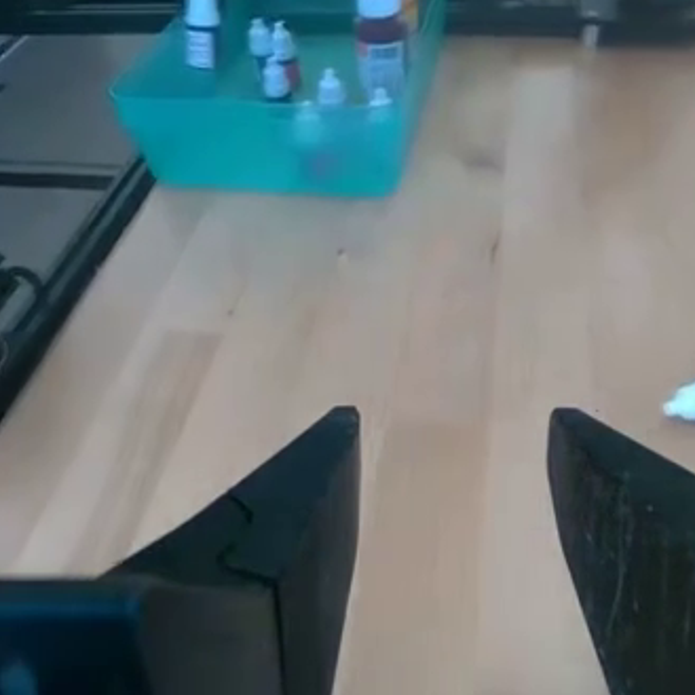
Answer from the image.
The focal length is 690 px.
> Without any mirroring error, which side of the gripper does the white cap @ (330, 85) show up on in the camera image, left or right?
left
> If this photo were cropped to just its left half, would most of the translucent green tray @ (227, 142) survive the crop?
yes
